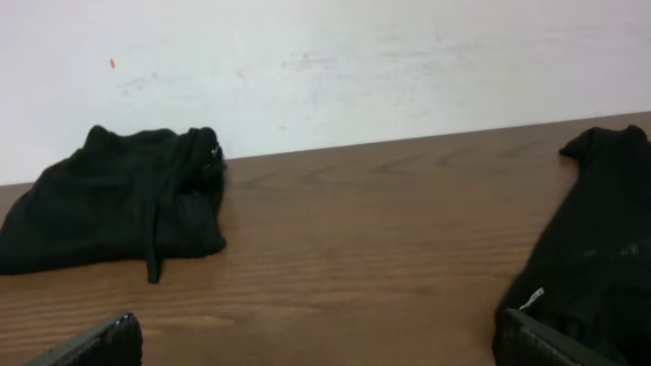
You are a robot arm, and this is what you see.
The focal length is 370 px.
Operator: If we cropped this photo down to only its right half, would the small white tag near x=538, y=294 still be in it?
Robot: yes
Operator: A stop to keep the small white tag near x=538, y=294 from being shoved away by the gripper should go on which side of the small white tag near x=538, y=294, left or right, in the camera's view?
Robot: right
